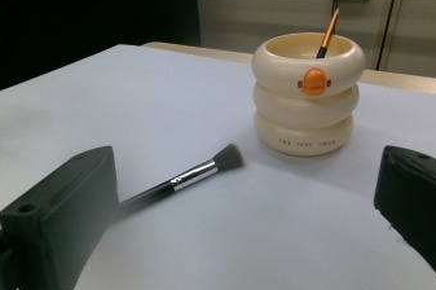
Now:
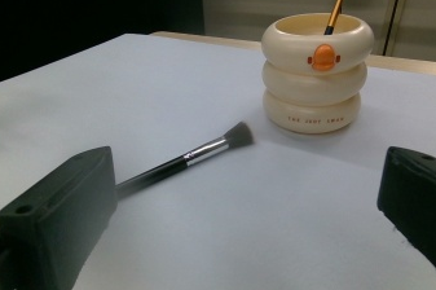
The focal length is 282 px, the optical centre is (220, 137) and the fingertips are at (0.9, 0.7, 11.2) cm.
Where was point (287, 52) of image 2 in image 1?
[278, 75]
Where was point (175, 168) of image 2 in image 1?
[163, 193]
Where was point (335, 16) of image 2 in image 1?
[327, 37]
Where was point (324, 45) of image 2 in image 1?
[314, 70]
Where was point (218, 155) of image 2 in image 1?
[207, 178]
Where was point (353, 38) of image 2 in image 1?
[345, 61]
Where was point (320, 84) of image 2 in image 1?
[311, 107]
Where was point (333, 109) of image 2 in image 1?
[324, 132]
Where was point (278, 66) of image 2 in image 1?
[269, 88]
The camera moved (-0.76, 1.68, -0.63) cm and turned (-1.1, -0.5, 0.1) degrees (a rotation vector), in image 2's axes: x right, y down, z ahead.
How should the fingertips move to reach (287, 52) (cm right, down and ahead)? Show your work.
Same point in image 1: (278, 75)
Lens distortion: small
With the camera's turn undone = (278, 75) rotated by (1.1, 0.5, -0.1) degrees = (281, 69)
Disparity in y = 69 - 52 = 17 px
Pixels from centre = 69 - 137 = -68 px
Depth = (focal length · move down - pixels from centre · move ahead) / disparity = (282 · 1.68 - (-68) · (-0.63)) / 17 = (473.76 - 42.84) / 17 = 430.92 / 17 = 25.3 cm
Right of the camera = (x - centre x) · depth / focal length = (287 - 220) · 25.3 / 282 = 6.0 cm
Down from the camera = (y - centre y) · depth / focal length = (52 - 137) · 25.3 / 282 = -7.6 cm
From the fingertips = (right, down, depth) - fingertips = (6.0, -7.6, 25.3) - (0.9, 0.7, 11.2) = (5.1, -8.3, 14.1) cm
Would the fingertips close on that exact spot? no
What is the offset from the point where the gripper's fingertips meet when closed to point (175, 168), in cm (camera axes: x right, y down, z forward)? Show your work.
Same point in image 1: (163, 193)
Lens distortion: small
With the camera's turn undone = (163, 193) rotated by (1.1, 0.5, -0.1) degrees = (166, 187)
Disparity in y = 187 - 168 = 19 px
Pixels from centre = 187 - 137 = 50 px
Depth = (focal length · move down - pixels from centre · move ahead) / disparity = (282 · 1.68 - 50 · (-0.63)) / 19 = (473.76 - (-31.5)) / 19 = 505.26 / 19 = 26.6 cm
Right of the camera = (x - centre x) · depth / focal length = (175 - 220) · 26.6 / 282 = -4.2 cm
Down from the camera = (y - centre y) · depth / focal length = (168 - 137) · 26.6 / 282 = 2.9 cm
From the fingertips = (right, down, depth) - fingertips = (-4.2, 2.9, 26.6) - (0.9, 0.7, 11.2) = (-5.1, 2.2, 15.4) cm
Would the fingertips close on that exact spot? no
